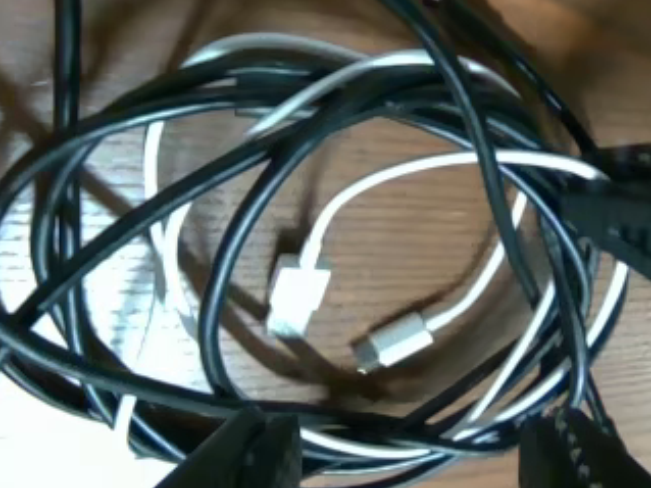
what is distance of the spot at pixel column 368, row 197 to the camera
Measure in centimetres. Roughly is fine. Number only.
18
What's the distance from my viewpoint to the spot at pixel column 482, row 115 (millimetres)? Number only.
149
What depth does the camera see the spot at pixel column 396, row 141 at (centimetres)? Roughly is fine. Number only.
18
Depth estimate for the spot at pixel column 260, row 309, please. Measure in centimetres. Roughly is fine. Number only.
19
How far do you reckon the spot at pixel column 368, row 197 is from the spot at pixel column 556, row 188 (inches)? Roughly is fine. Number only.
2
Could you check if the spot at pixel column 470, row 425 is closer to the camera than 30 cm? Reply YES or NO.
YES.
